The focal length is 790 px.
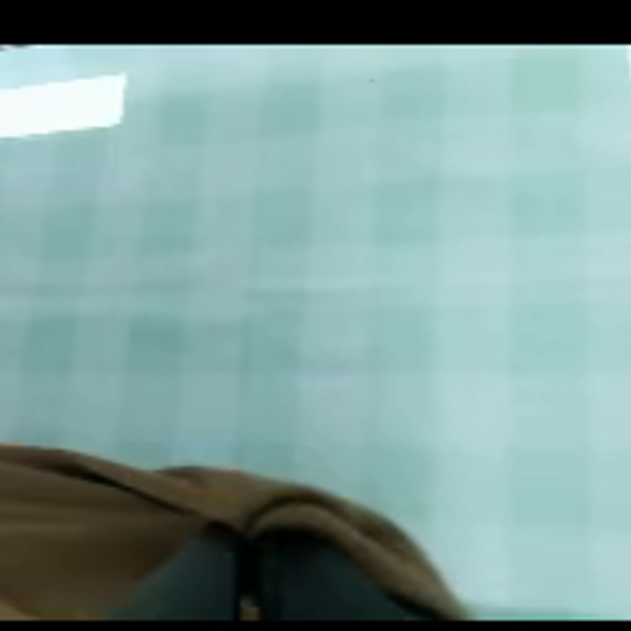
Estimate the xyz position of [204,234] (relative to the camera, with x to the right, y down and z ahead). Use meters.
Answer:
(-0.073, -0.053, 0.514)

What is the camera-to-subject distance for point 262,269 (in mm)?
496

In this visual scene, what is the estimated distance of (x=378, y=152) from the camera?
500mm

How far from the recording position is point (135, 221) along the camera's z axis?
53.1cm

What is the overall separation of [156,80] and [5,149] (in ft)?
0.415

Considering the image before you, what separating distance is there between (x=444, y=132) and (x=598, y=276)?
12.6 cm

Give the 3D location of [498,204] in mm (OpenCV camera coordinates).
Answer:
(105, -64, 471)

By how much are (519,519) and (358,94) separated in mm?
278

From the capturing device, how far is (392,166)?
494 mm

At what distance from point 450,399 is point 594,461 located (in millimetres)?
79

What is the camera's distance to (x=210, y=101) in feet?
1.783

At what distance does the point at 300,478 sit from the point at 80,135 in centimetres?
29.9

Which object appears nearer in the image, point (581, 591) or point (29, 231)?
point (581, 591)

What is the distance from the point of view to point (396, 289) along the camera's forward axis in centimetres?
47.0

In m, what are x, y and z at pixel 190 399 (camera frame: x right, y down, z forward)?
(-0.077, 0.052, 0.479)

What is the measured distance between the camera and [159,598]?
13.3 cm

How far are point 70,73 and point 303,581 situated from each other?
0.522 m

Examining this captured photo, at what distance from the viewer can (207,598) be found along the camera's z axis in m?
0.135

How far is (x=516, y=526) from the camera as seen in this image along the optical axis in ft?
1.341
